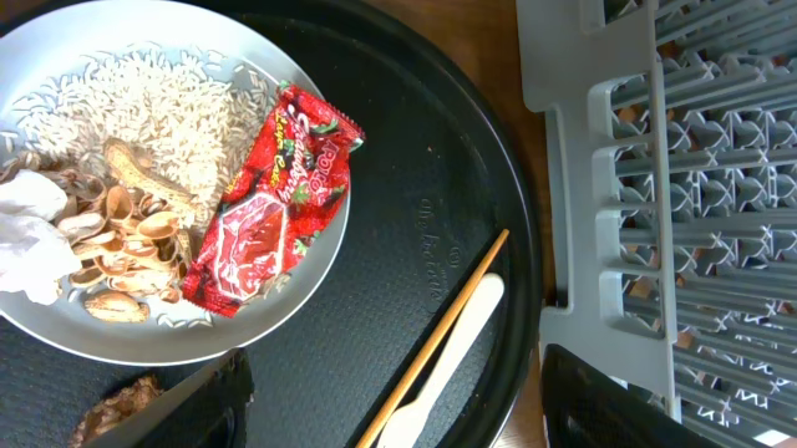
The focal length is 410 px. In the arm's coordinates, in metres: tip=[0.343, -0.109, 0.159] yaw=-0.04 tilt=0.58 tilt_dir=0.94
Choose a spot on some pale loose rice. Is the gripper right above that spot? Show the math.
Pale loose rice: at (138, 105)
Where the gripper would land: (308, 286)
Gap right in the picture ≈ -0.088 m
Gap up in the picture ≈ 0.096 m
Picture right, in the arm's axes = (cos(yaw), sin(yaw)) = (cos(-0.04), sin(-0.04)) = (0.999, -0.040)
Picture up, in the arm's axes = (-sin(yaw), cos(yaw)) = (0.040, 0.999)
Move = gap right × picture right + gap up × picture up = -0.088 × (0.999, -0.040) + 0.096 × (0.040, 0.999) = (-0.084, 0.099) m
Target = tip + move = (0.343, -0.109) + (-0.084, 0.099) = (0.259, -0.010) m
Distance to move = √((-0.084)² + 0.099²) = 0.130 m
Lined up (within 0.02 m)? 0.130 ≥ 0.02, so no
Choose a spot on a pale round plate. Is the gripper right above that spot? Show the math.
Pale round plate: at (250, 319)
Where the gripper would land: (308, 286)
Gap right in the picture ≈ -0.031 m
Gap up in the picture ≈ -0.019 m
Picture right, in the arm's axes = (cos(yaw), sin(yaw)) = (cos(-0.04), sin(-0.04)) = (0.999, -0.040)
Picture up, in the arm's axes = (-sin(yaw), cos(yaw)) = (0.040, 0.999)
Move = gap right × picture right + gap up × picture up = -0.031 × (0.999, -0.040) + (-0.019) × (0.040, 0.999) = (-0.032, -0.018) m
Target = tip + move = (0.343, -0.109) + (-0.032, -0.018) = (0.311, -0.127) m
Distance to move = √((-0.032)² + (-0.018)²) = 0.037 m
Lined up (within 0.02 m)? 0.037 ≥ 0.02, so no
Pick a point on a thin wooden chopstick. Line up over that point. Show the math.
Thin wooden chopstick: at (463, 293)
Where the gripper would land: (308, 286)
Gap right in the picture ≈ 0.111 m
Gap up in the picture ≈ -0.011 m
Picture right, in the arm's axes = (cos(yaw), sin(yaw)) = (cos(-0.04), sin(-0.04)) = (0.999, -0.040)
Picture up, in the arm's axes = (-sin(yaw), cos(yaw)) = (0.040, 0.999)
Move = gap right × picture right + gap up × picture up = 0.111 × (0.999, -0.040) + (-0.011) × (0.040, 0.999) = (0.110, -0.015) m
Target = tip + move = (0.343, -0.109) + (0.110, -0.015) = (0.453, -0.124) m
Distance to move = √(0.110² + (-0.015)²) = 0.111 m
Already lined up (within 0.02 m)? 0.111 ≥ 0.02, so no
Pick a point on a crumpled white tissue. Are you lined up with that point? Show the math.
Crumpled white tissue: at (28, 237)
Where the gripper would land: (308, 286)
Gap right in the picture ≈ -0.121 m
Gap up in the picture ≈ 0.028 m
Picture right, in the arm's axes = (cos(yaw), sin(yaw)) = (cos(-0.04), sin(-0.04)) = (0.999, -0.040)
Picture up, in the arm's axes = (-sin(yaw), cos(yaw)) = (0.040, 0.999)
Move = gap right × picture right + gap up × picture up = -0.121 × (0.999, -0.040) + 0.028 × (0.040, 0.999) = (-0.120, 0.033) m
Target = tip + move = (0.343, -0.109) + (-0.120, 0.033) = (0.223, -0.076) m
Distance to move = √((-0.120)² + 0.033²) = 0.124 m
Lined up (within 0.02 m)? 0.124 ≥ 0.02, so no
